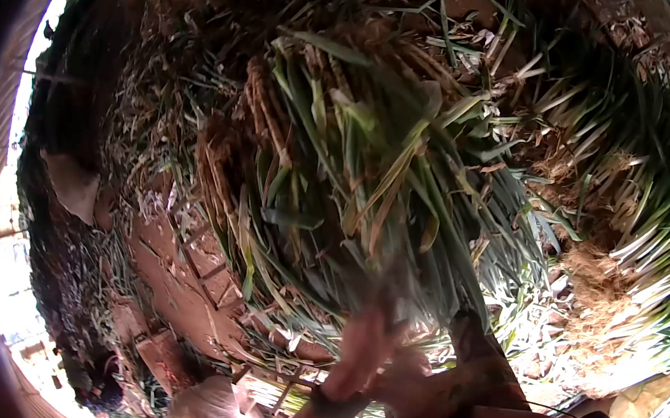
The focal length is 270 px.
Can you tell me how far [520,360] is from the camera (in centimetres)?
100.8

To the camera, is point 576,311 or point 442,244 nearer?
point 442,244

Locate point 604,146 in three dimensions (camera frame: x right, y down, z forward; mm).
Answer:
(1082, -267, 655)

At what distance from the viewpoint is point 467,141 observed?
2.137 feet

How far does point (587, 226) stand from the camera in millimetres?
715

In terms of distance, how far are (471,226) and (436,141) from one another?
0.777 feet

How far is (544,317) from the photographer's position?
965 millimetres

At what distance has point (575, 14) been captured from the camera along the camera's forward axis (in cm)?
73.9

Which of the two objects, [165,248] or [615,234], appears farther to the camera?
[165,248]

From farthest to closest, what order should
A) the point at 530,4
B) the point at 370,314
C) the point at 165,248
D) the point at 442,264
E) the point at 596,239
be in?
1. the point at 165,248
2. the point at 530,4
3. the point at 596,239
4. the point at 442,264
5. the point at 370,314

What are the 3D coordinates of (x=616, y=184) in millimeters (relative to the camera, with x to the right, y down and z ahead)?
(1095, -98, 611)

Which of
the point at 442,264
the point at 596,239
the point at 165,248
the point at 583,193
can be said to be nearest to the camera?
the point at 442,264

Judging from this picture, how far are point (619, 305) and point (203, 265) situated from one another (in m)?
2.171

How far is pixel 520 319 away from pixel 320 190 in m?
1.119

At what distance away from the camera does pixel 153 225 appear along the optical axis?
1.614 metres

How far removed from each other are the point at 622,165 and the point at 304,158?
3.994 feet

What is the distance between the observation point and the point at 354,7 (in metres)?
1.076

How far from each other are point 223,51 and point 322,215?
1195mm

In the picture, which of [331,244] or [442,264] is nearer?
[442,264]

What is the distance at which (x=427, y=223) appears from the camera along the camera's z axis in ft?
1.929

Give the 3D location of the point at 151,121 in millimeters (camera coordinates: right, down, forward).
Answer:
(-1287, -575, 1453)

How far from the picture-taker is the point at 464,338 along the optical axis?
59.3cm

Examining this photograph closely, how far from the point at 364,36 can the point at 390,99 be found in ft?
0.883
